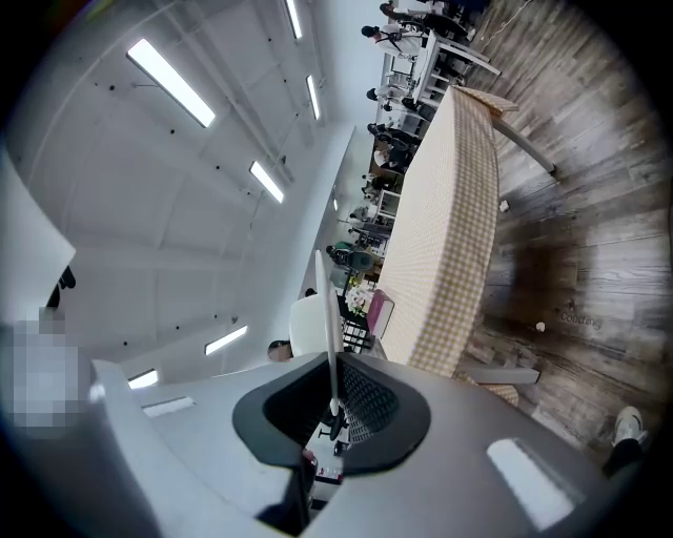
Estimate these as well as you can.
[INFO] camera-to-point at <400, 286> distance: 0.63 meters
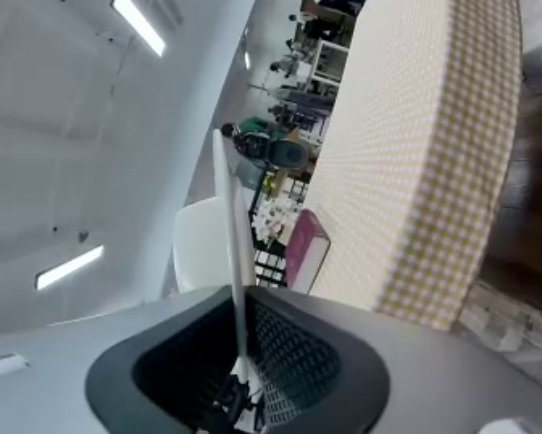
[INFO] camera-to-point at <207, 54> distance: 3.40 meters
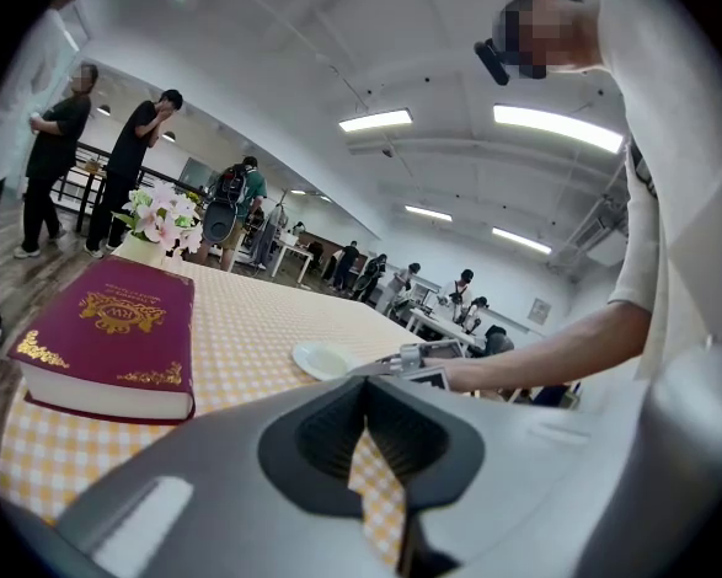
[INFO] camera-to-point at <220, 399> distance: 0.17 meters
